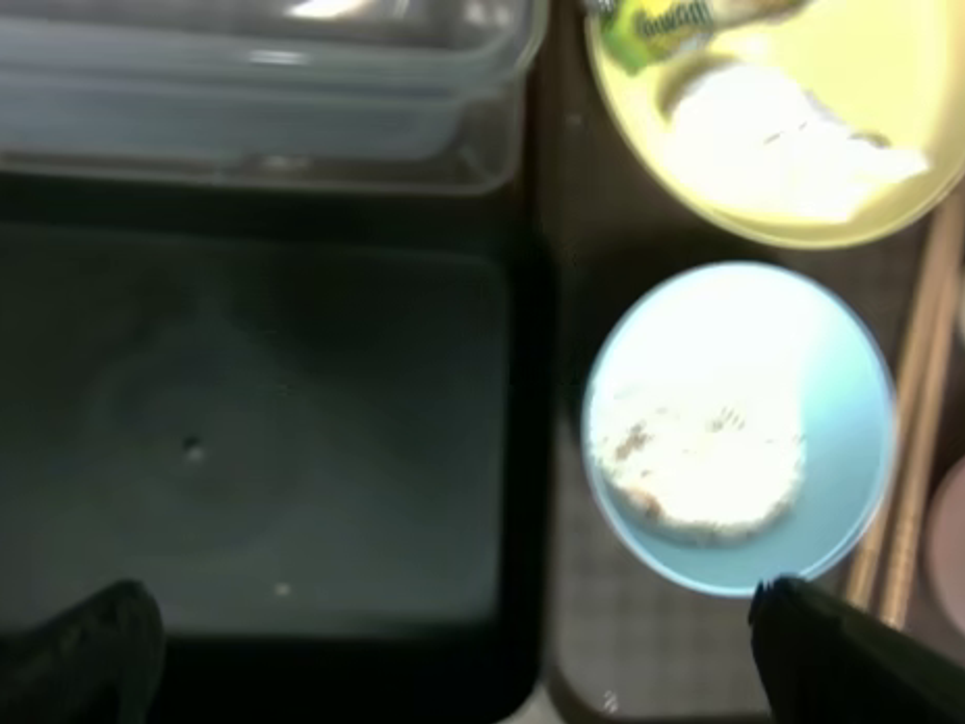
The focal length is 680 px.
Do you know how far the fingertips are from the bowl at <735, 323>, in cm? 22.0
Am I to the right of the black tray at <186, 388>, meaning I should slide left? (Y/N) Y
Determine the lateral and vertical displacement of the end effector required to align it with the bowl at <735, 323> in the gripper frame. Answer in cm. right 11.5 / down 2.9
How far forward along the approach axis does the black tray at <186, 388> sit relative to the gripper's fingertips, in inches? 6.5
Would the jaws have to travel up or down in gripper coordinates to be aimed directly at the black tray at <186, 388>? down
